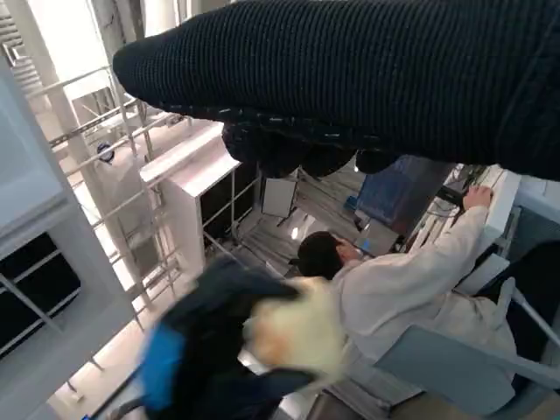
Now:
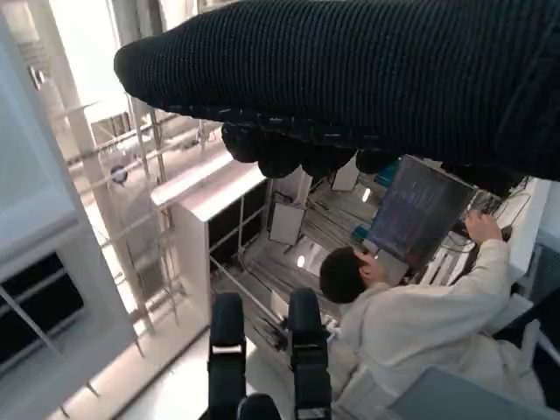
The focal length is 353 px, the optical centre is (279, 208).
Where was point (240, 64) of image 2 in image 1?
on the gripper
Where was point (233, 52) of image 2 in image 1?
on the gripper
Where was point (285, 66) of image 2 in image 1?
on the gripper
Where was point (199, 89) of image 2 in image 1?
on the gripper
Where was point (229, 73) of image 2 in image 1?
on the gripper
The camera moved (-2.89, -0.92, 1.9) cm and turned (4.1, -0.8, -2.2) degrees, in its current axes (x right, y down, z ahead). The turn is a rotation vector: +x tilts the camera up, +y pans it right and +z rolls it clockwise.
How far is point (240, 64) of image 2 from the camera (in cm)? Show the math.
Same point in image 1: it moves with the camera, so can't triangulate
Depth ≈ 7.0 cm
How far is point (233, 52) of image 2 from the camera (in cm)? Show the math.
Same point in image 1: it moves with the camera, so can't triangulate
Depth ≈ 7.0 cm
